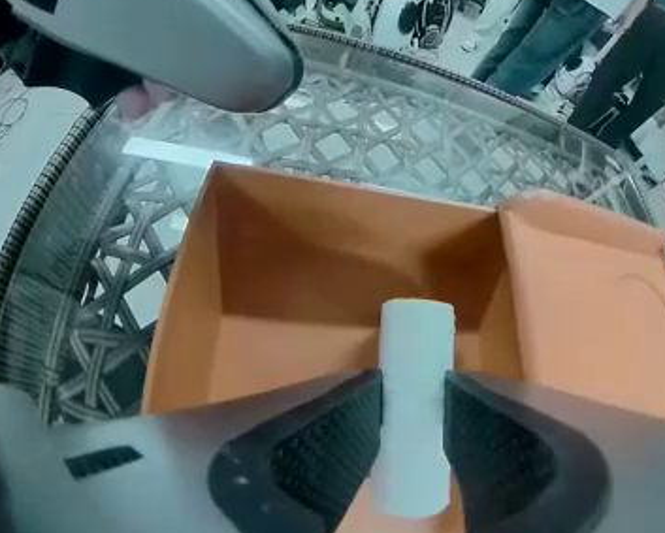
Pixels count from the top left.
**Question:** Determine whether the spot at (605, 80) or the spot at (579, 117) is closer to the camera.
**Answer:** The spot at (605, 80) is closer to the camera.

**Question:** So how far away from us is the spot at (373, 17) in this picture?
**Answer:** Maybe 1082 mm.

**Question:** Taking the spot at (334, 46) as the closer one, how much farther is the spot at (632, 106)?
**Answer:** Estimated 597 mm.

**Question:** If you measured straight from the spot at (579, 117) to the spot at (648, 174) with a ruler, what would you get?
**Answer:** Estimated: 773 mm.

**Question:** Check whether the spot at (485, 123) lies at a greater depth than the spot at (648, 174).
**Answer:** no

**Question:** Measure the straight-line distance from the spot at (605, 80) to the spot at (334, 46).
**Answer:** They're about 1640 mm apart.

